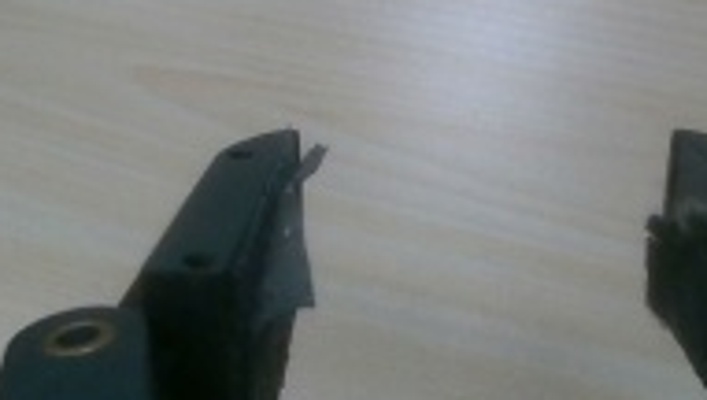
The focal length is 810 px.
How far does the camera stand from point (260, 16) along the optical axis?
24.8cm

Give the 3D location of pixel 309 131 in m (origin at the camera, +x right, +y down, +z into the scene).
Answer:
(-0.011, -0.018, 0.209)

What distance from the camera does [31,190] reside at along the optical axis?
194 millimetres

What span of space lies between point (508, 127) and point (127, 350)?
15.7cm

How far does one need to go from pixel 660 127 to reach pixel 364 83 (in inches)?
3.21

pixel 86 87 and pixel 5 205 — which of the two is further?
pixel 86 87

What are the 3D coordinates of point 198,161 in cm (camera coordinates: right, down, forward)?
(-3.8, -1.0, 20.1)

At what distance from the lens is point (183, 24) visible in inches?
9.65

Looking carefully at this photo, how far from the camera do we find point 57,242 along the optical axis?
0.183 meters

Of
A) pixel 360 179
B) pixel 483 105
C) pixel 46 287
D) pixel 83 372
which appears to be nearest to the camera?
pixel 83 372

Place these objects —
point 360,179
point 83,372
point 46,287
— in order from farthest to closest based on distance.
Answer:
1. point 360,179
2. point 46,287
3. point 83,372

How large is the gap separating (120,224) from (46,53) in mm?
75

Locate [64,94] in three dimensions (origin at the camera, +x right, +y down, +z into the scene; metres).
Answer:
(-0.077, -0.029, 0.220)

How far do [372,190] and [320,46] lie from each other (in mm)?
63

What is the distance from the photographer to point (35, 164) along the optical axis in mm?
201

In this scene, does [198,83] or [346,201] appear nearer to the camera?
[346,201]

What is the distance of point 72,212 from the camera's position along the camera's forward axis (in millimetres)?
189

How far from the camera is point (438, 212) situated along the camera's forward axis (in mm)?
188

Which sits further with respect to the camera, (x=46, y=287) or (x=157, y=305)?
(x=46, y=287)

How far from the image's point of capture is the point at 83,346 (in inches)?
2.71

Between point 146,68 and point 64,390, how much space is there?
6.96 inches

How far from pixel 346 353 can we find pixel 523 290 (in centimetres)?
4.1

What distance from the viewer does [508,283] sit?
0.174 metres
